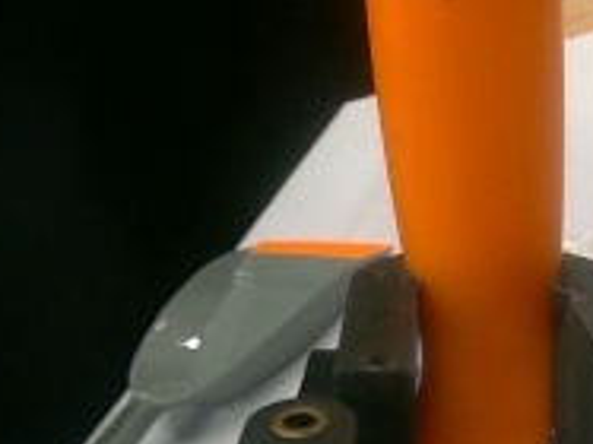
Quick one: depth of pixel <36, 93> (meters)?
approx. 0.743 m

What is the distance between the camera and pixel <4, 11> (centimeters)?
approx. 74.1 cm

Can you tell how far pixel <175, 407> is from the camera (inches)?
approx. 18.3 in

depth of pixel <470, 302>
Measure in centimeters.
approx. 8.8 cm

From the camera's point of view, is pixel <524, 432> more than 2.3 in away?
yep

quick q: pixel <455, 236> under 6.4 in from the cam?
yep

